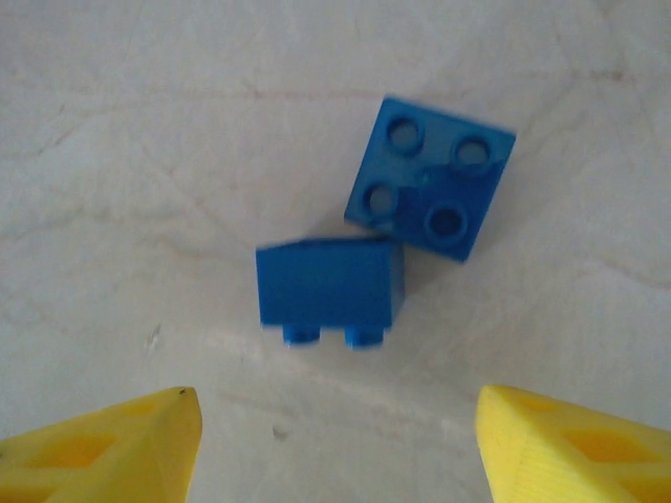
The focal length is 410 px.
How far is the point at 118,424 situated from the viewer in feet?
0.238

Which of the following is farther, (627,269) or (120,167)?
(120,167)

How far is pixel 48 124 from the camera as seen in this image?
0.486 ft

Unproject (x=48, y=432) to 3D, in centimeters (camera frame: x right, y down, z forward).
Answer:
(-4.8, 3.1, 7.0)

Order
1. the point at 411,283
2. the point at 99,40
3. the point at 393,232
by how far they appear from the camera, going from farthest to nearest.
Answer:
the point at 99,40 > the point at 411,283 > the point at 393,232

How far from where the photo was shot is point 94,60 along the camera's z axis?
14.0 centimetres

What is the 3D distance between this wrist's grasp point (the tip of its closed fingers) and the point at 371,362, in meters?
0.033

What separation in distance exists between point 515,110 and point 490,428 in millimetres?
78

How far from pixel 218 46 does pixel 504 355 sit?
0.125 metres

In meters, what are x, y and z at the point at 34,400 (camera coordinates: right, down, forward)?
(-0.119, 0.059, 0.164)

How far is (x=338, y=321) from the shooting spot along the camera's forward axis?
93 millimetres

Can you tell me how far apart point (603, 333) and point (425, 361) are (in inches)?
1.84

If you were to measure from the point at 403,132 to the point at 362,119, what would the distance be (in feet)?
0.082

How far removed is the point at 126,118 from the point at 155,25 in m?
0.032

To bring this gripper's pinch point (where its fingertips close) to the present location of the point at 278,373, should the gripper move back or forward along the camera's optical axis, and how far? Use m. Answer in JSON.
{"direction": "forward", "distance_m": 0.040}

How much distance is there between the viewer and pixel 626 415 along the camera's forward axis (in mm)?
107

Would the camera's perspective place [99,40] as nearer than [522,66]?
No

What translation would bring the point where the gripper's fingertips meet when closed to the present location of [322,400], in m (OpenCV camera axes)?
(-0.004, 0.012, 0.037)

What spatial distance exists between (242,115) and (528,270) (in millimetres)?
95

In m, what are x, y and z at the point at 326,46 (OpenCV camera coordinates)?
(-0.001, -0.060, 0.118)

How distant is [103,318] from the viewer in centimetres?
15.0

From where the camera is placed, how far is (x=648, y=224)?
10.1 cm

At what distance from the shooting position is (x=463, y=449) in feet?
0.391

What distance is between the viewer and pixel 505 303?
112mm

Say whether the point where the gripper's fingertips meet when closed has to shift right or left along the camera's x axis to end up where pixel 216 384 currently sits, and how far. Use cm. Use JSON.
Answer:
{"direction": "left", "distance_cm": 4.0}

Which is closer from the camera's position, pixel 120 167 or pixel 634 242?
pixel 634 242

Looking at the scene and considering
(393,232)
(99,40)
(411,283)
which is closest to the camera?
(393,232)
